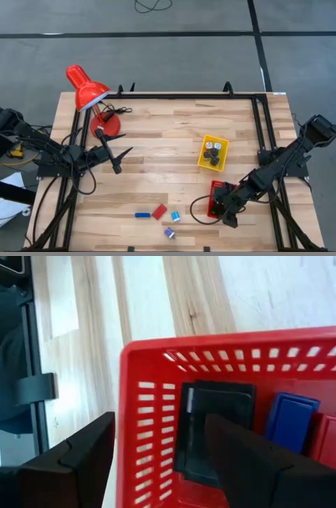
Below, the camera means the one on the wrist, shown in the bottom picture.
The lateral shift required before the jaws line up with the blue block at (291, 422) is 0.06 metres right.
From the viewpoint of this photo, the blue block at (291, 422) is 0.11 metres away.
